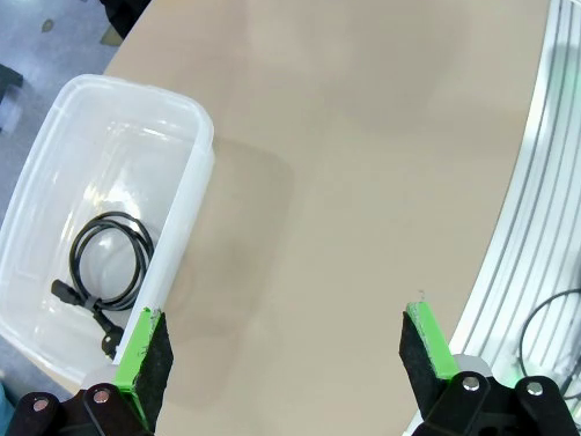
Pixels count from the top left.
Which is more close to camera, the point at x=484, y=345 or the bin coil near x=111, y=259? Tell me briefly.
The bin coil near x=111, y=259 is the nearer one.
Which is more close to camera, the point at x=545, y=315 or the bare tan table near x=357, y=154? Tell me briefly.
The bare tan table near x=357, y=154 is the nearer one.
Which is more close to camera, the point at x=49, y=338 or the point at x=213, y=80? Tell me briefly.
The point at x=49, y=338 is the nearer one.
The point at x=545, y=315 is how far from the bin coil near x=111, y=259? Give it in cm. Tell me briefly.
Roughly 67.5 centimetres.
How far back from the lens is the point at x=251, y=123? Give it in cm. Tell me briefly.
It's 54.0 centimetres away.
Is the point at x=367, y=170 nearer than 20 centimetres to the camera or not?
no
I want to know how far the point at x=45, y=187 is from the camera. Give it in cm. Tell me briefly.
Somewhere near 46.5 centimetres.
